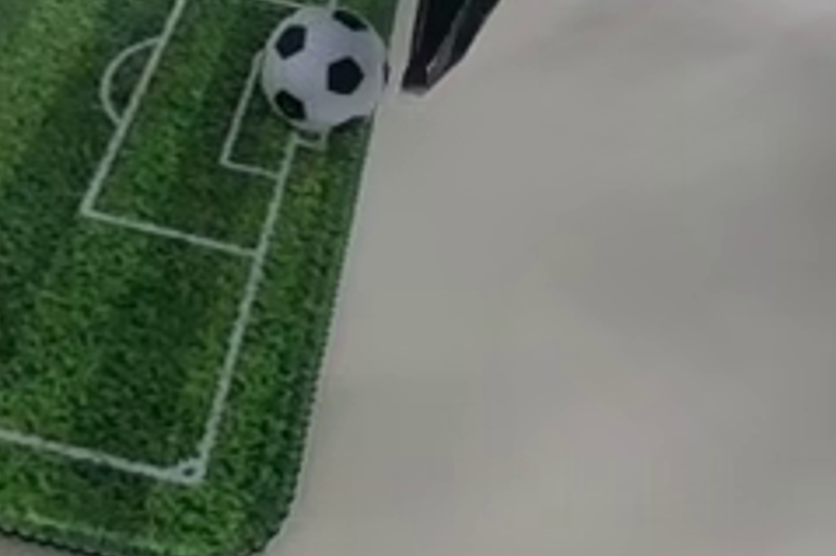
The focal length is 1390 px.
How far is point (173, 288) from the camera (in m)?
0.215
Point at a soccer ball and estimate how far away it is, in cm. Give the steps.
Position in the image: (323, 64)
Endpoints: (323, 5), (323, 134)
Apparent span = 134 - 5 = 129 px
Real span: about 2.5 cm
Depth = focal length * real span / apparent span = 1390 * 2.5 / 129 = 26.9 cm
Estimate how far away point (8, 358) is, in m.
0.199
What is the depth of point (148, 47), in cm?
26.5
